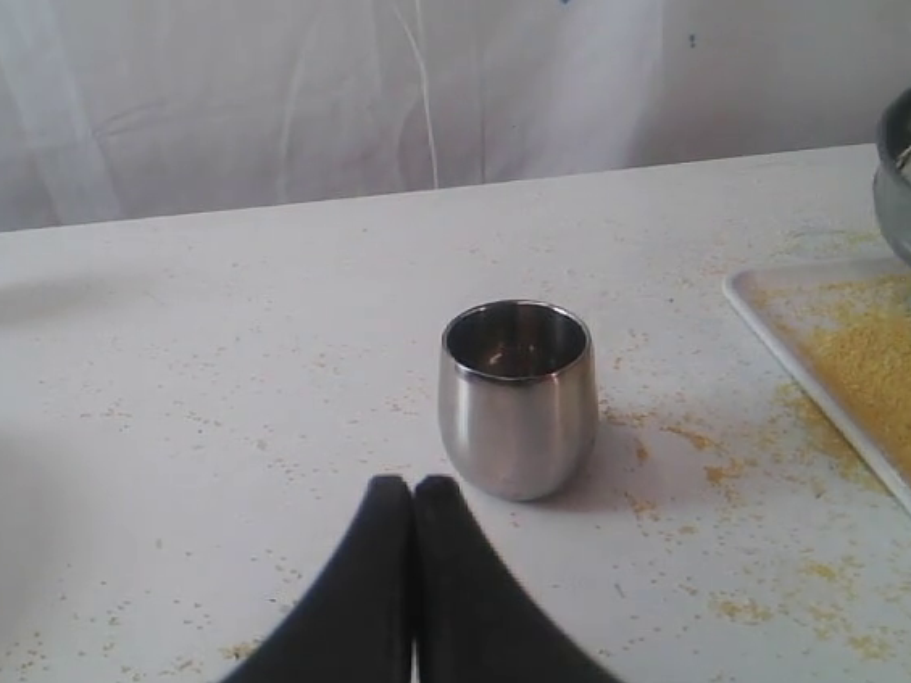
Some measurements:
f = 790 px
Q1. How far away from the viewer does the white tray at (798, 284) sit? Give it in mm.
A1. 529 mm.

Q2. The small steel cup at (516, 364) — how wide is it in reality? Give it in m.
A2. 0.071 m.

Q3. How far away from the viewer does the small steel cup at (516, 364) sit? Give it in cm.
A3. 39.2 cm.

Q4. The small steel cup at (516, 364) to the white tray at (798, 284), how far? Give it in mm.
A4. 251 mm.

